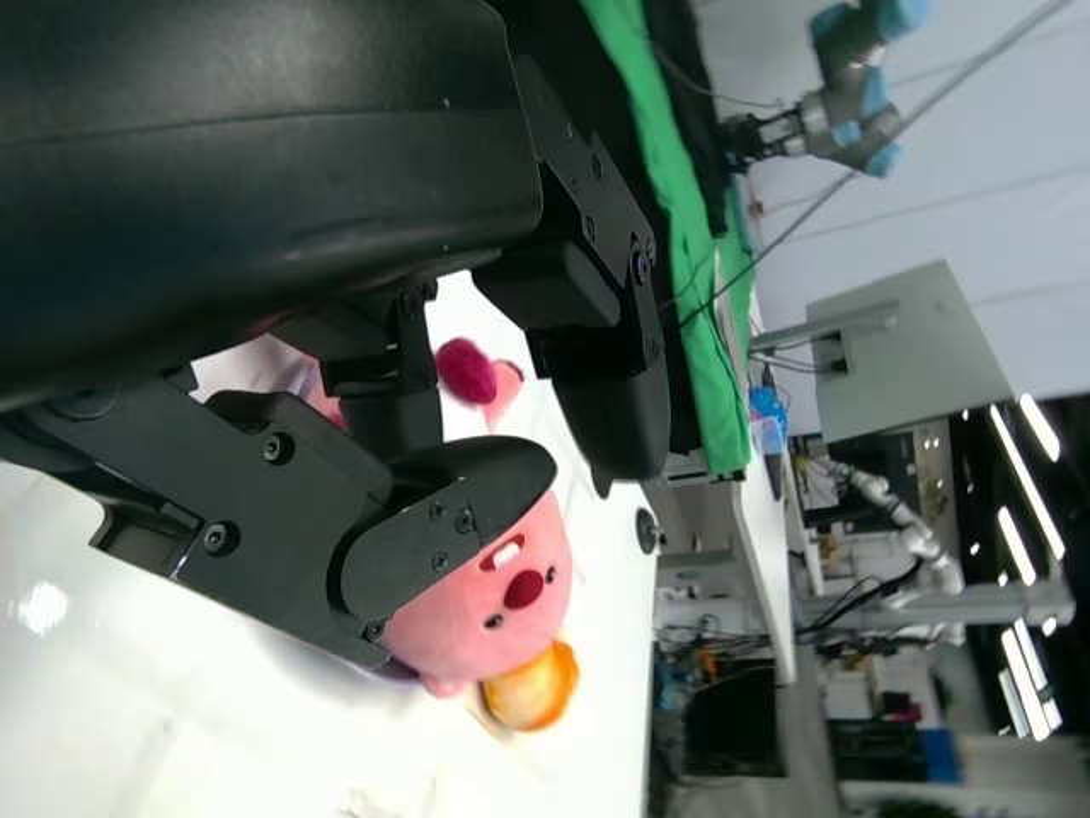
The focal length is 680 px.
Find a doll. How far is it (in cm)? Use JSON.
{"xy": [494, 588], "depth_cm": 32.2}
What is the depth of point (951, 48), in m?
1.408
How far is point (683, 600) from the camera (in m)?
2.673
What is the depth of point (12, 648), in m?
0.217
